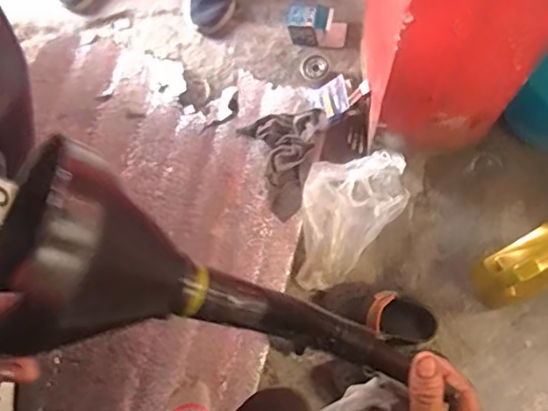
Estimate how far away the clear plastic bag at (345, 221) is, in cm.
130.3
